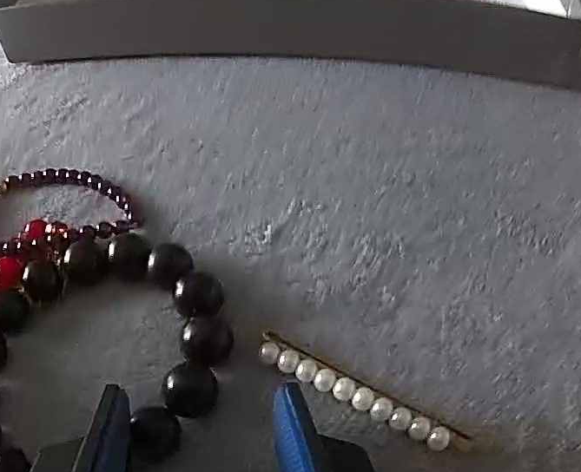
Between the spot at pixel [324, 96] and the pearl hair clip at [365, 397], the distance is 5.1 inches.
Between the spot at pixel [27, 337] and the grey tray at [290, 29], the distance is 6.5 inches.
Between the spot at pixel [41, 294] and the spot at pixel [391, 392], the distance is 4.3 inches.
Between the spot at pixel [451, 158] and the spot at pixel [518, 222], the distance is 1.4 inches.
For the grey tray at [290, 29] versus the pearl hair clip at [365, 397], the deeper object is the grey tray.
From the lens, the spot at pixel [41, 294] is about 6.0 inches away.
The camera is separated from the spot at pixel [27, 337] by 5.8 inches.
